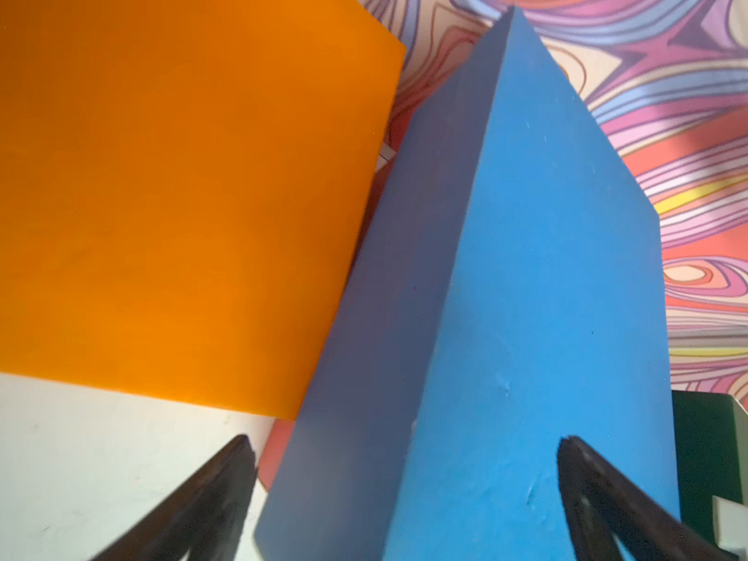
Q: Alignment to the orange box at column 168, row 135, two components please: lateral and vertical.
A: 13.7 centimeters to the left, 7.4 centimeters up
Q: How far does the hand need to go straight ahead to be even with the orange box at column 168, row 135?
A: 13.7 centimeters
